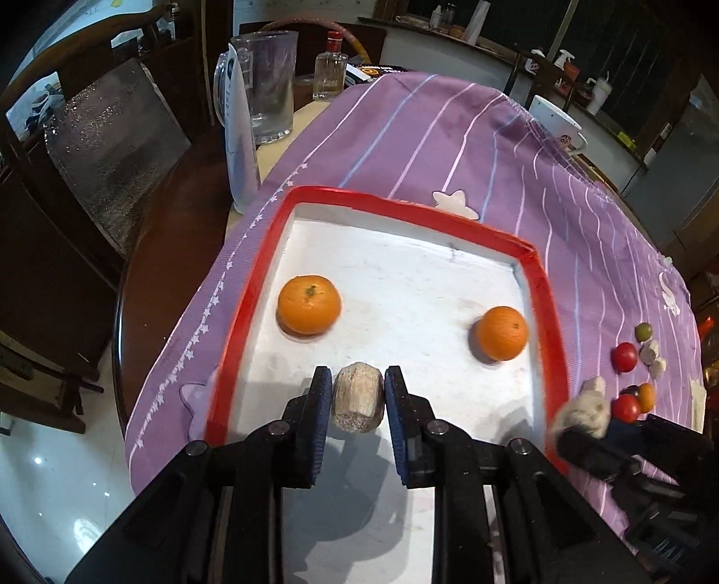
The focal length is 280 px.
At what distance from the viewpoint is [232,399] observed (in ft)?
0.432

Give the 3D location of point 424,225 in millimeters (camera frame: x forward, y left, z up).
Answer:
(205, -52, 60)

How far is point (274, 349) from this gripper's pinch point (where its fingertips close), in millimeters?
56

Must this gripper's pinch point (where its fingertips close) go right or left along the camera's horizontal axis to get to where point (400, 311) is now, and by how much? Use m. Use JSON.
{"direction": "right", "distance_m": 0.028}

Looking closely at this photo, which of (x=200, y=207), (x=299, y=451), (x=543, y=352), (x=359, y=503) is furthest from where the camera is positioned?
(x=200, y=207)

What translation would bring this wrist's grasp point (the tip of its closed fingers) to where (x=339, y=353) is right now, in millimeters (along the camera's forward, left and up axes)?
(30, 11, 5)

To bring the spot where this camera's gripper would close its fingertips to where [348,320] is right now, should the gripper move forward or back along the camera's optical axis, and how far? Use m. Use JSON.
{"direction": "forward", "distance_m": 0.041}

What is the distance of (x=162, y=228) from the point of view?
22.1 cm

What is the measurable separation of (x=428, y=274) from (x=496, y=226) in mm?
110

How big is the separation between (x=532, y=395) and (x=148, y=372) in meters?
0.286

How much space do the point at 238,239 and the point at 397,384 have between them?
0.167 metres

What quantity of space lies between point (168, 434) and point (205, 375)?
5.2 cm

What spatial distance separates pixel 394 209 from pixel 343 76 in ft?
1.178

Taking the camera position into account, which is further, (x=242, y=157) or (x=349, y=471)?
(x=242, y=157)

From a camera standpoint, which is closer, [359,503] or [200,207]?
[359,503]

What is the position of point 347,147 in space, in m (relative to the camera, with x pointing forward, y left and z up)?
(0.244, 0.011, 0.154)

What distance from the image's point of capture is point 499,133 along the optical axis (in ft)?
1.060

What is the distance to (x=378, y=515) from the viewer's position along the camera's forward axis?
0.120 meters

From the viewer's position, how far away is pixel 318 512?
11.7 cm

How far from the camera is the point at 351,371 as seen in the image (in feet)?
0.372

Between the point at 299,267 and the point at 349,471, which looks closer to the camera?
the point at 349,471

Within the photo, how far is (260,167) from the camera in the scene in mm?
276

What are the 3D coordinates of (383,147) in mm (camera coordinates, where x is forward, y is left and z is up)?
(251, -26, 159)

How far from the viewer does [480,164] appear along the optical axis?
0.855ft

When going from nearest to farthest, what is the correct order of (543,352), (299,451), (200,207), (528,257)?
(299,451), (543,352), (528,257), (200,207)

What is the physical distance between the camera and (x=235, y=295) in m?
0.179

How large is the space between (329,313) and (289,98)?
304 mm
